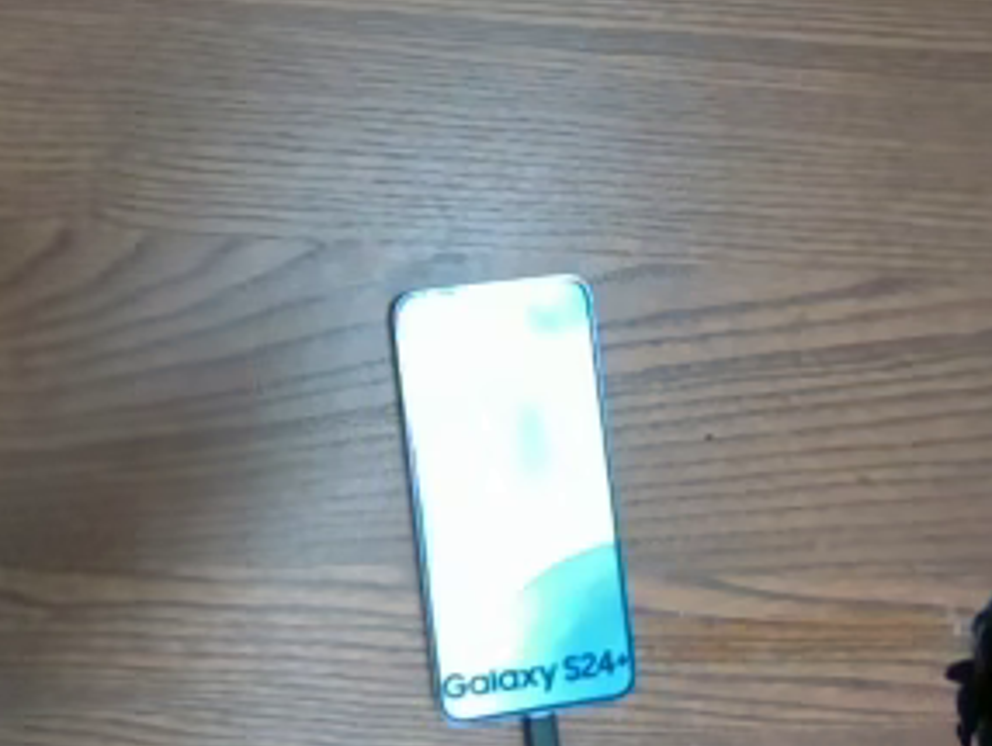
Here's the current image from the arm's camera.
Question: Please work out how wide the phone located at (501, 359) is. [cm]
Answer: about 7.3cm

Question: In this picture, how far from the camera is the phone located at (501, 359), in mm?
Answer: about 421mm

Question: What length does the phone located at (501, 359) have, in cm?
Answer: about 15.6cm

